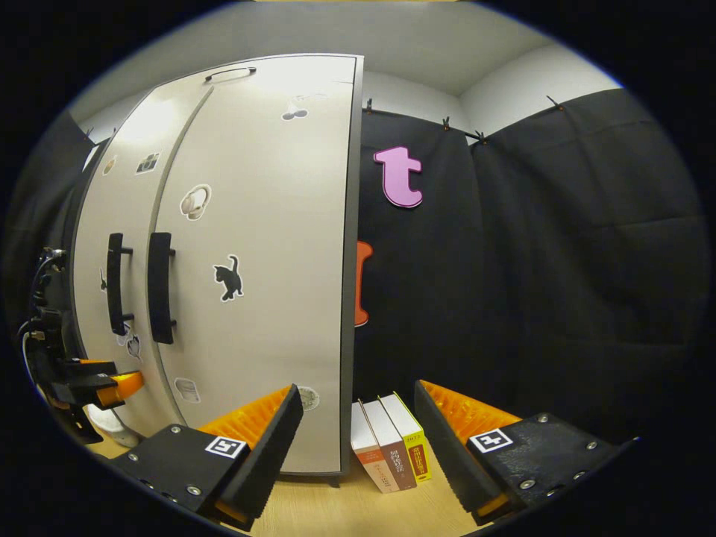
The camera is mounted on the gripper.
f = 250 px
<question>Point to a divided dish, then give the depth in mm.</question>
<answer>Can't see any divided dish.</answer>
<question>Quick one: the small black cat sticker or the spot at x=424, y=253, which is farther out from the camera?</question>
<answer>spot at x=424, y=253</answer>
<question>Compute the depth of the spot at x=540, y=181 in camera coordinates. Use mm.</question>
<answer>704</answer>
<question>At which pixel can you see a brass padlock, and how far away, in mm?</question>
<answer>Not in the image.</answer>
